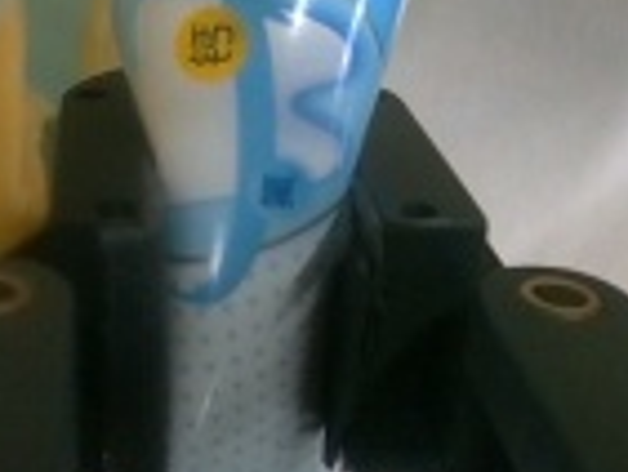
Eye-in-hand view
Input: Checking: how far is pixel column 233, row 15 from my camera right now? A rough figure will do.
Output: About 86 mm
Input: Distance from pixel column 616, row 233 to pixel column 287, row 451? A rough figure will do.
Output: About 117 mm
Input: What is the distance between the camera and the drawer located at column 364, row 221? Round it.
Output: I can't see the drawer here.
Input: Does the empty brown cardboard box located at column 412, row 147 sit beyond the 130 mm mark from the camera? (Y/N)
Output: There isn't an empty brown cardboard box in this view.
